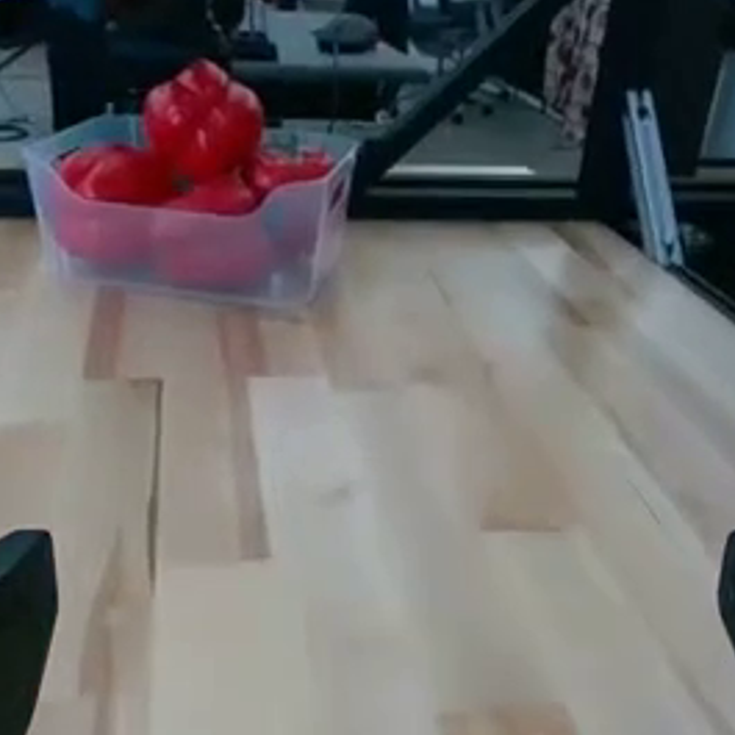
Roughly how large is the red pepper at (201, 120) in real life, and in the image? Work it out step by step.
True size ≈ 6.9 cm
Endpoints: (166, 85), (243, 161)
Apparent size = √((243 - 166)² + (161 - 85)²) = 108 px
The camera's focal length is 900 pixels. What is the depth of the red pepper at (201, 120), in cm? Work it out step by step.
Depth = focal length · true size / apparent size = 900 · 6.9 / 108 = 57.5 cm
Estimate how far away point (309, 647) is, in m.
0.307
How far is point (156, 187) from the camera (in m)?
0.585
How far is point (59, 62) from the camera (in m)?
1.000
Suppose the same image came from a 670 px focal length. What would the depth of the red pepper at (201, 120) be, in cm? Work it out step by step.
Depth = focal length · true size / apparent size = 670 · 6.9 / 108 = 42.8 cm
